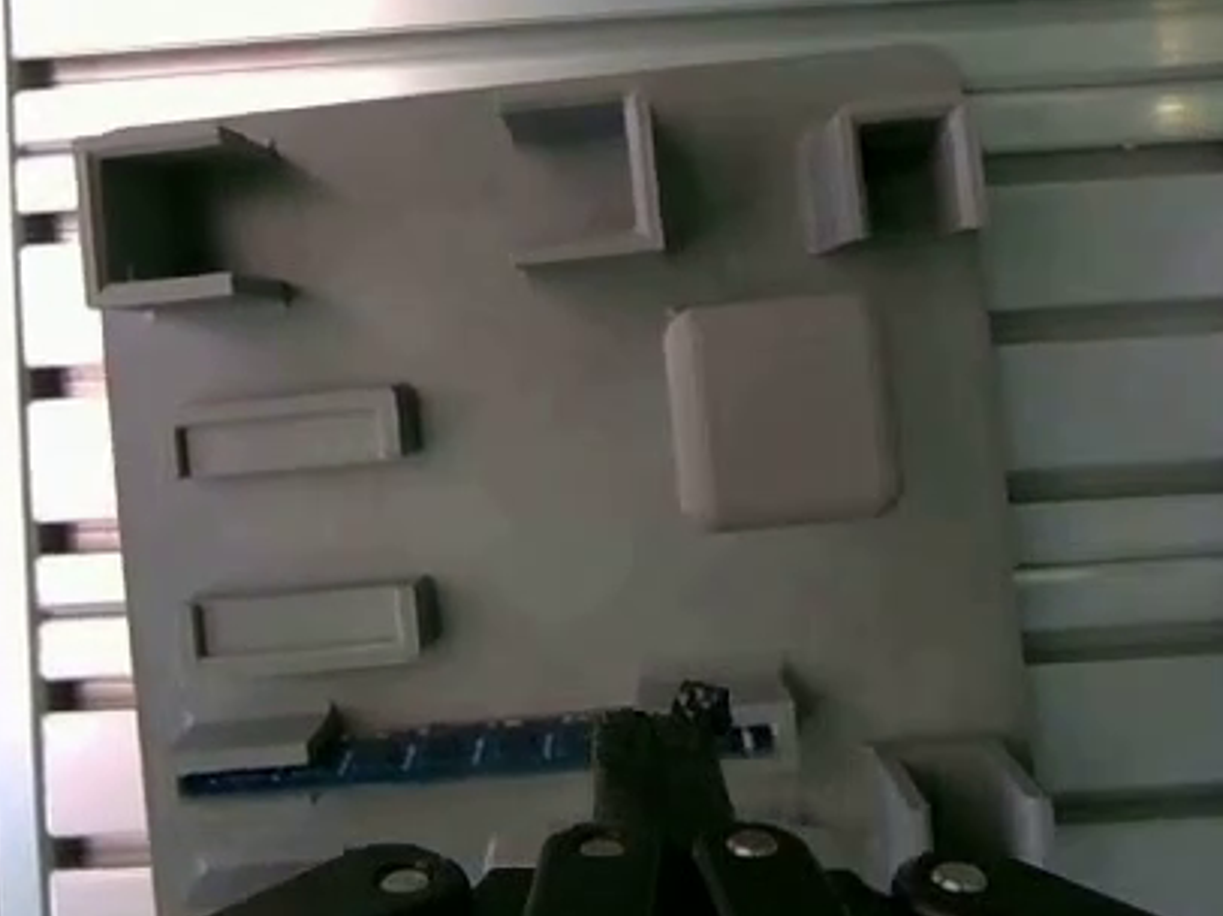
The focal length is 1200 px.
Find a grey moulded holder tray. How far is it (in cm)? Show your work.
Location: (152, 185)
Edges: (176, 125), (188, 302)
Size in the image = √((188 − 176)² + (302 − 125)²) = 177 px
Actual size ≈ 3.9 cm
Distance from the camera = focal length × actual size / size in the image = 1200 × 3.9 / 177 = 26.4 cm
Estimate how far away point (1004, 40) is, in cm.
29.7
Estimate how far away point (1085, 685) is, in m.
0.29
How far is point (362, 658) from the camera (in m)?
0.28
